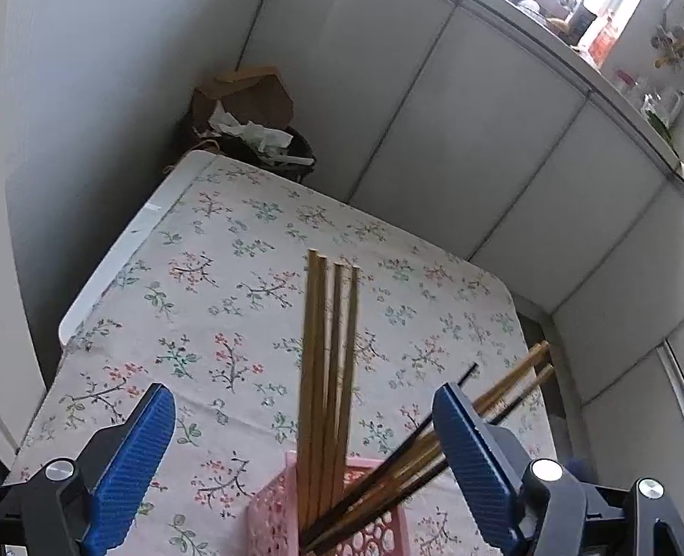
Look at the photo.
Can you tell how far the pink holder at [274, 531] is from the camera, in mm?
Close to 198 millimetres.
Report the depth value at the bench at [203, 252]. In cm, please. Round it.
Somewhere near 42 centimetres.
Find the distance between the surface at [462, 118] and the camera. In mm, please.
Maybe 892 millimetres.
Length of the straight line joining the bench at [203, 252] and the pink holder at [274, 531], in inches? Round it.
Just about 12 inches.
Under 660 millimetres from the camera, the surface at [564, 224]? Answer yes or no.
No
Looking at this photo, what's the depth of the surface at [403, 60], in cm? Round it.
Estimated at 82 centimetres.
